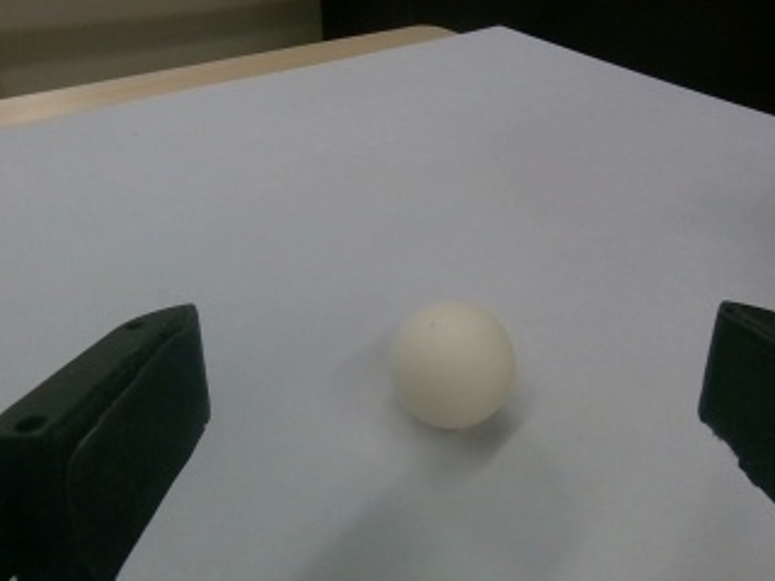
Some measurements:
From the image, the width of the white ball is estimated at 3.9 centimetres.
